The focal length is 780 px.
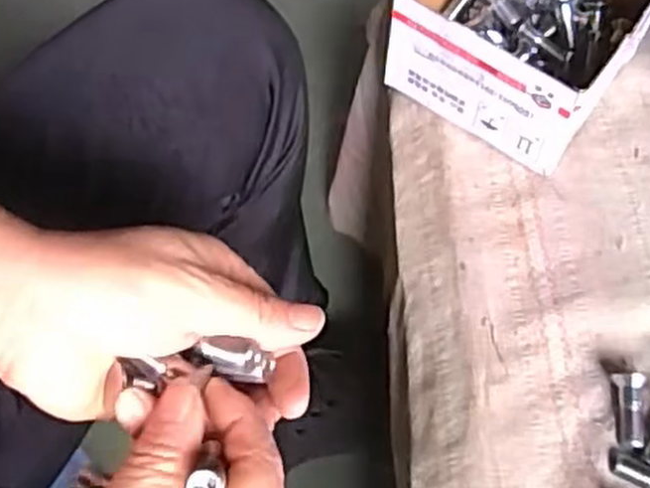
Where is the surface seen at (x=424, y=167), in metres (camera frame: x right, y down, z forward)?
(0.064, -0.049, 0.488)

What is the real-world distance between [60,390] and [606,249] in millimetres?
310

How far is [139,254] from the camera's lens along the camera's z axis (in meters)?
0.279

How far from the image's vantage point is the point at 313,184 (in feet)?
2.851

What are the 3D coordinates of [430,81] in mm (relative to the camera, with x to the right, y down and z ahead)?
(68, -104, 482)

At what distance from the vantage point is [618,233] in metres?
0.457

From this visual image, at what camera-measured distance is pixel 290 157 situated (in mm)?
454

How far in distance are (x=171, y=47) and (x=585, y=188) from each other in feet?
0.861

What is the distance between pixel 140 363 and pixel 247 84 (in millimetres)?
173

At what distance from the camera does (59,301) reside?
0.269 metres

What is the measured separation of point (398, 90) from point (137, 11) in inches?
7.27

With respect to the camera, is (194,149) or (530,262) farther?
(530,262)

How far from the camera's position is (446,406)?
0.414 meters

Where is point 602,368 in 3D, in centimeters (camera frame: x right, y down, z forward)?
(14.9, 6.5, 41.9)

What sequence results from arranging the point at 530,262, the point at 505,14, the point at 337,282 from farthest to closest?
the point at 337,282, the point at 505,14, the point at 530,262

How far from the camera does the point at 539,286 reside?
0.442 m

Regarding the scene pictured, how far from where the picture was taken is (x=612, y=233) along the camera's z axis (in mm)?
458

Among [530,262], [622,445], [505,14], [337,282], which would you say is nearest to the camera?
[622,445]

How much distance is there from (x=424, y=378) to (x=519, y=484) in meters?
0.074

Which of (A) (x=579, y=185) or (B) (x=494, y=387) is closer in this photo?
(B) (x=494, y=387)

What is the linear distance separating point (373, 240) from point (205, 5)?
1.245 ft

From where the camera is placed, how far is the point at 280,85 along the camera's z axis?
422 mm
